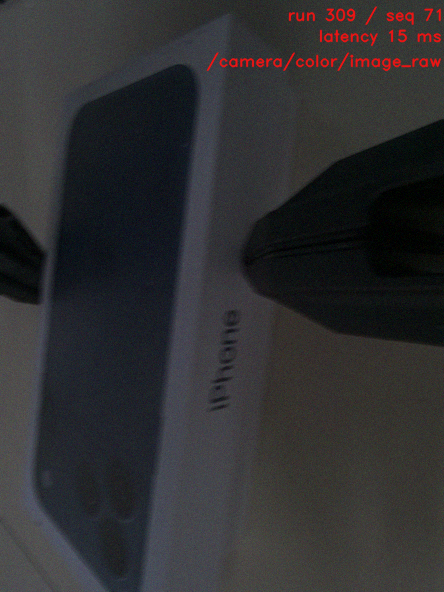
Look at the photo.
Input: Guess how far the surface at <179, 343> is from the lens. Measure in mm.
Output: 92
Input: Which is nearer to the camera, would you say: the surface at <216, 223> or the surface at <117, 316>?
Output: surface at <216, 223>
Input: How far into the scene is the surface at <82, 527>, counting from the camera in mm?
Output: 123
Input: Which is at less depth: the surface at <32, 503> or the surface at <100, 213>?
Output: surface at <100, 213>
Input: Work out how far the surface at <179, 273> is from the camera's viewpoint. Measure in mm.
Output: 92
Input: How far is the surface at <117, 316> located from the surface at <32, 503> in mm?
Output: 102
